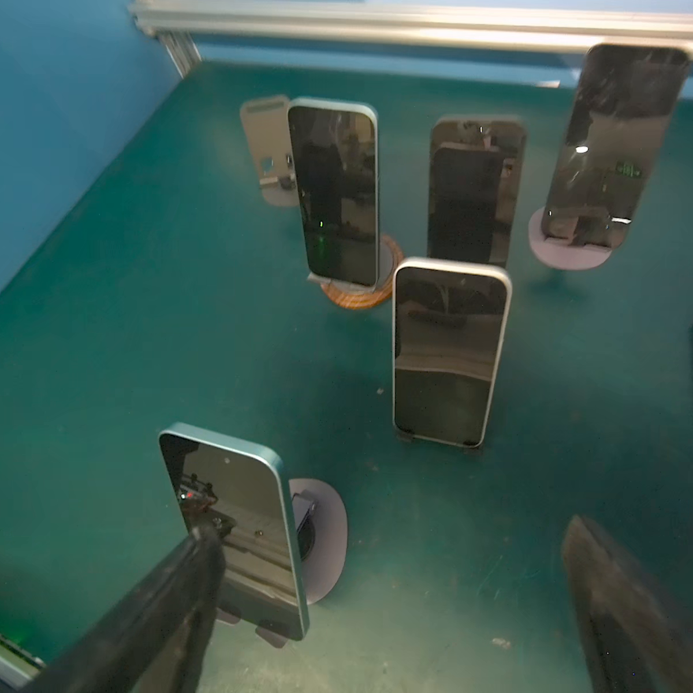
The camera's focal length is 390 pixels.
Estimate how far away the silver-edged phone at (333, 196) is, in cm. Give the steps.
Actual size ≈ 14.0 cm
Edge pixels: (332, 100), (335, 280)
Size in pixels = √((335 - 332)² + (280 - 100)²) = 180 px
Depth = focal length × actual size / size in pixels = 390 × 14.0 / 180 = 30.3 cm
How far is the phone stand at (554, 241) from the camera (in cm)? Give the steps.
Actual size ≈ 7.7 cm
Edge pixels: (528, 225), (594, 267)
Size in pixels = √((594 - 528)² + (267 - 225)²) = 78 px
Depth = focal length × actual size / size in pixels = 390 × 7.7 / 78 = 38.5 cm
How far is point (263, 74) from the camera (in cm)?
62.7
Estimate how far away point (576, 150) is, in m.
0.320
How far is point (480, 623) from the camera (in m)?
0.269
